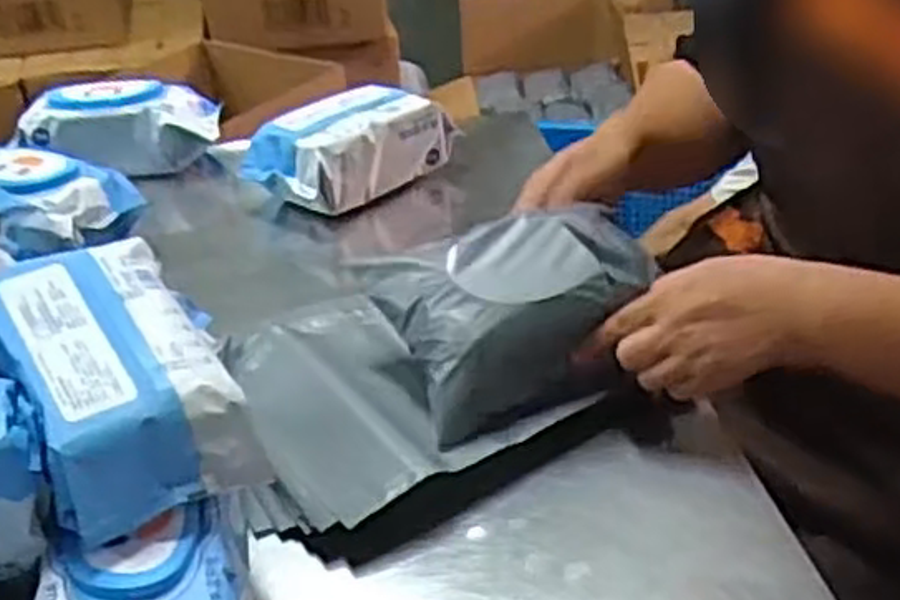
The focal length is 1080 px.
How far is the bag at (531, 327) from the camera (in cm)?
73.1
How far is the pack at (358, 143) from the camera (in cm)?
102.5
